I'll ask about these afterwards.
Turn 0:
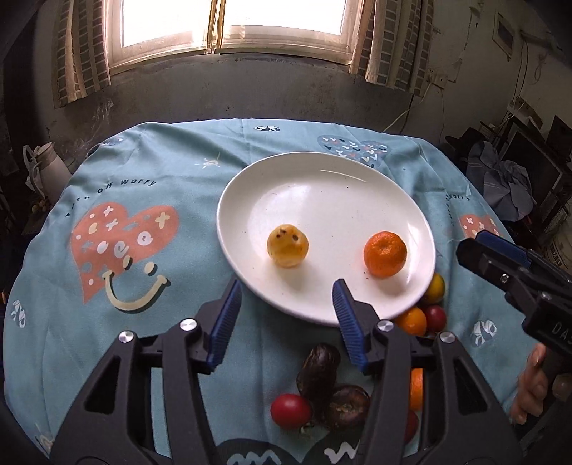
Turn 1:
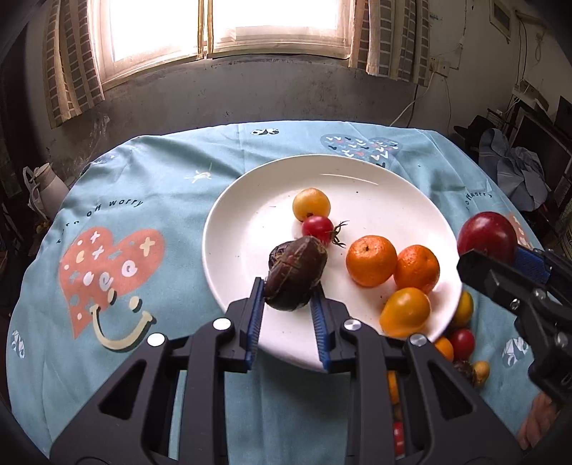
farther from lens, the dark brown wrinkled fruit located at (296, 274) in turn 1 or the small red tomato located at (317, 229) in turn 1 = The small red tomato.
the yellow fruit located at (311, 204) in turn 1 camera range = 21 centimetres.
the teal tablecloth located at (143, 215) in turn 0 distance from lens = 23 centimetres.
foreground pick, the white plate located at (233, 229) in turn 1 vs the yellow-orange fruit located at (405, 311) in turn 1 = The yellow-orange fruit.
